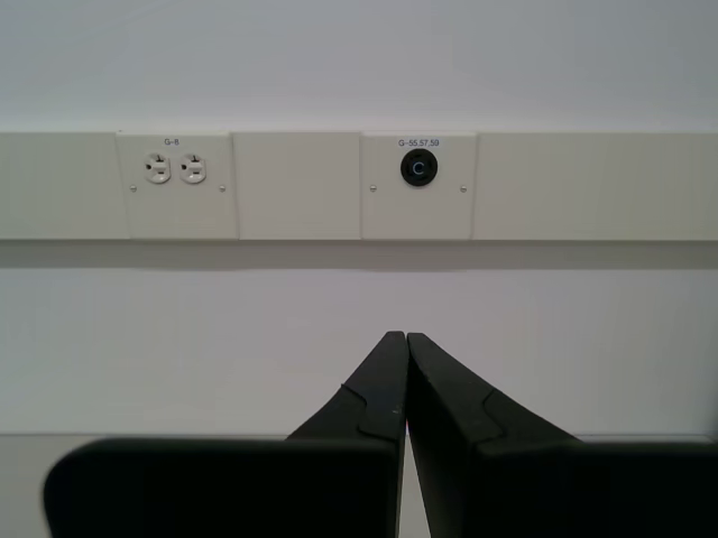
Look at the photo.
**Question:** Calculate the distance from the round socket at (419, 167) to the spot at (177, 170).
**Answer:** ~261 mm

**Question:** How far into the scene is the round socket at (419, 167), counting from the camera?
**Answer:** ~471 mm

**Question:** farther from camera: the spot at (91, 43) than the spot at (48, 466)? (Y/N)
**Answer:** N

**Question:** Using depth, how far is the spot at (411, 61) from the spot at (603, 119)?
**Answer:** ~230 mm

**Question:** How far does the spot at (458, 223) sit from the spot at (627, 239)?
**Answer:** ~204 mm

